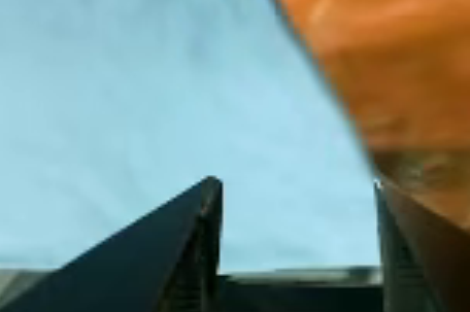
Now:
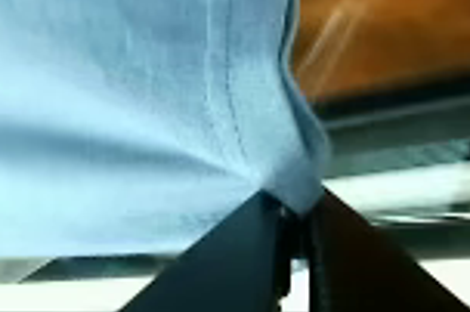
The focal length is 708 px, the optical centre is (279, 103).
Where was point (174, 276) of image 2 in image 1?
on the gripper
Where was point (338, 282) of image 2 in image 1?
on the gripper
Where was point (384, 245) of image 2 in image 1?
on the gripper
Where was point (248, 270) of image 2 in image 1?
on the gripper
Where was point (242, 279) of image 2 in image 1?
on the gripper
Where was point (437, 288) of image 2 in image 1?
on the gripper
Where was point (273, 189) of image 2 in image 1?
on the gripper
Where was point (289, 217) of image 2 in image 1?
on the gripper
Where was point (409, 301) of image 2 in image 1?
on the gripper
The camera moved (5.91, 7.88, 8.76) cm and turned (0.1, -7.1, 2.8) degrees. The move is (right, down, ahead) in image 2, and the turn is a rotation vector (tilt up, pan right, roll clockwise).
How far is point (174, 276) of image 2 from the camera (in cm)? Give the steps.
Same point in image 1: it moves with the camera, so can't triangulate
Estimated depth ≈ 11.3 cm
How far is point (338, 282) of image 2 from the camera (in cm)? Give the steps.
Same point in image 1: it moves with the camera, so can't triangulate
Estimated depth ≈ 11.2 cm
